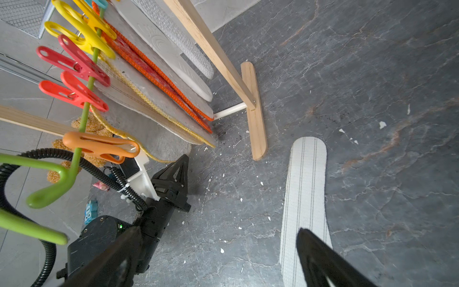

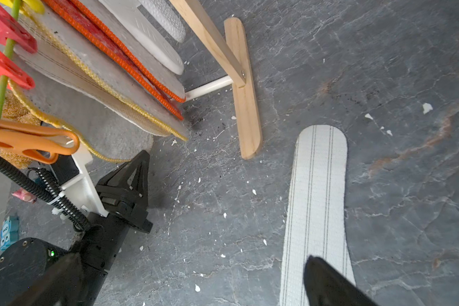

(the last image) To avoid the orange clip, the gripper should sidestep right.
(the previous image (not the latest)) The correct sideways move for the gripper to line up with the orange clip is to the left.
